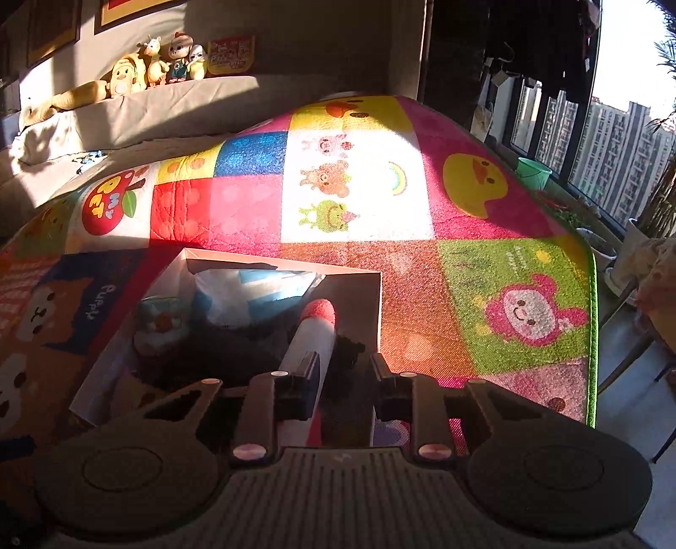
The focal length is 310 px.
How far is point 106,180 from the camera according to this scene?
0.415m

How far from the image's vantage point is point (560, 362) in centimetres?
27.1

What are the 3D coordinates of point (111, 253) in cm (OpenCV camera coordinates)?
(-34.2, -4.6, 37.6)

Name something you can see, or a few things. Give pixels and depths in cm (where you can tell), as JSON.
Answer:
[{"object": "rocket", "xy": [313, 342]}, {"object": "play mat", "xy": [359, 190], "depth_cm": 40.3}, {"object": "green bucket", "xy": [533, 172], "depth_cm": 218.5}, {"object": "blue-white packet", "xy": [254, 292], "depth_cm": 24.4}]

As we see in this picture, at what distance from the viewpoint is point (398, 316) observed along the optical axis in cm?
32.4

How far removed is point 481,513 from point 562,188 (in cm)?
285.5

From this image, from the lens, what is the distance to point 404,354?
0.939ft

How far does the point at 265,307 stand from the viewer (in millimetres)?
244

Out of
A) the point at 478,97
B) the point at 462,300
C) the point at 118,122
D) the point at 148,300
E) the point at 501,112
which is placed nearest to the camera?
the point at 148,300

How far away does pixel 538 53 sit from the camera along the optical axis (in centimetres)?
111.3

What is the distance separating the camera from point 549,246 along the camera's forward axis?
14.91 inches

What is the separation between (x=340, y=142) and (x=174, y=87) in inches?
51.61

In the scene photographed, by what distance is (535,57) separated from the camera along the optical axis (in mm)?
1133

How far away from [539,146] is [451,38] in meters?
2.402

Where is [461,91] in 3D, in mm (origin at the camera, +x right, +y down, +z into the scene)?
(487, -783, 1042)

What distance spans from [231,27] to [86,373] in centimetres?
161.7

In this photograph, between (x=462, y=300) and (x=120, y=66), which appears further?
(x=120, y=66)

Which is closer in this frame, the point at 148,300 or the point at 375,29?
the point at 148,300
